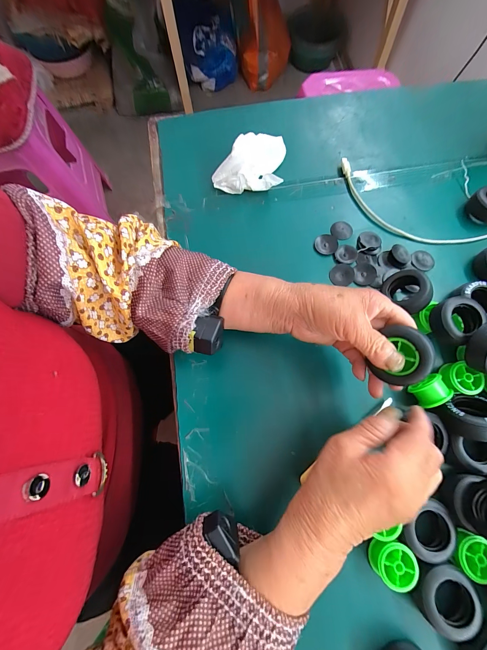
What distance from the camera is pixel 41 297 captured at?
0.20 meters

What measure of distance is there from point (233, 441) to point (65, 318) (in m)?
0.20

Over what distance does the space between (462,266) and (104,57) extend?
4.909ft

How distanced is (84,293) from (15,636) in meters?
0.22

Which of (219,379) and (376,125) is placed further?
(376,125)

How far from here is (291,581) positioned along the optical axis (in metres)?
0.18

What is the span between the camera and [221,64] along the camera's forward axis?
1.13 metres

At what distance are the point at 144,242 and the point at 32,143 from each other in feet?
2.61

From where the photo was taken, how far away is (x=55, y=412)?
0.19 metres

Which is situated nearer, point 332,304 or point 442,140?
point 332,304

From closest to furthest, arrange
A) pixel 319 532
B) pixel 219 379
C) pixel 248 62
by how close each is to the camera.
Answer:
pixel 319 532
pixel 219 379
pixel 248 62

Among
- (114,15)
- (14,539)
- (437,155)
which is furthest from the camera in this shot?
(114,15)

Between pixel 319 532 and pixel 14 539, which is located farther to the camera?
pixel 319 532

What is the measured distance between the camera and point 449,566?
0.750 feet

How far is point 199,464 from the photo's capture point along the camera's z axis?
10.39 inches

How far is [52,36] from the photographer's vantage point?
1.05 m

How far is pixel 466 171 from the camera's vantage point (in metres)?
0.37

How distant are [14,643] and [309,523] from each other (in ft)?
0.59

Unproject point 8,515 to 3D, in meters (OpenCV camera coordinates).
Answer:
(-0.136, 0.110, 0.153)

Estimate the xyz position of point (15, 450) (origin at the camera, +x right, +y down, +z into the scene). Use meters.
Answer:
(-0.142, 0.078, 0.165)

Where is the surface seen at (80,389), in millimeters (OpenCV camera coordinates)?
(-132, 52, 215)

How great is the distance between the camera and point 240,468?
26.7 cm

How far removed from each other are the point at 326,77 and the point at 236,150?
65.3 centimetres
